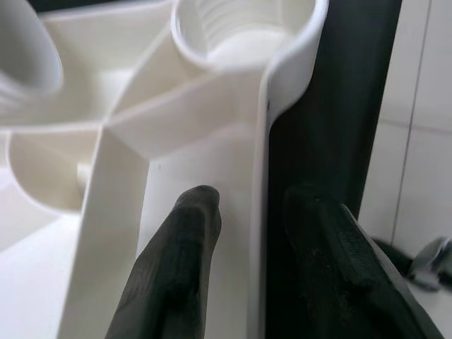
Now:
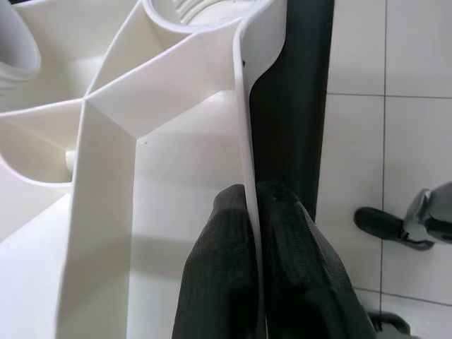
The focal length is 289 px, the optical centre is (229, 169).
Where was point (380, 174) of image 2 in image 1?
[394, 206]
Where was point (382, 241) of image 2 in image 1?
hidden
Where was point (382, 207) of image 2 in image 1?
[392, 241]
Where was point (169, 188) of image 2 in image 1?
hidden
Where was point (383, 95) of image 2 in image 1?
[408, 127]
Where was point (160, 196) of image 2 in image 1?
hidden
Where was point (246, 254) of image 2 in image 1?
on the gripper
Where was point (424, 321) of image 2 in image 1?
out of view
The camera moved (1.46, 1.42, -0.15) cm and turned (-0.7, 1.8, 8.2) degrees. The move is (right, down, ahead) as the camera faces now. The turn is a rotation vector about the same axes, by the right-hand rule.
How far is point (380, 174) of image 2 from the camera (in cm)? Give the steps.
In image 1: (394, 206)
Lens distortion: small
Without the rotation = (394, 206) rotated by (0.7, -1.8, -8.2) degrees = (385, 179)
Shift in x = 385 - 380 = 5 px, too small to triangulate
Depth by eye ~ 78.4 cm
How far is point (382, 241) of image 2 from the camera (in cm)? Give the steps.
In image 1: hidden, so can't triangulate
Depth by eye ~ 71.5 cm
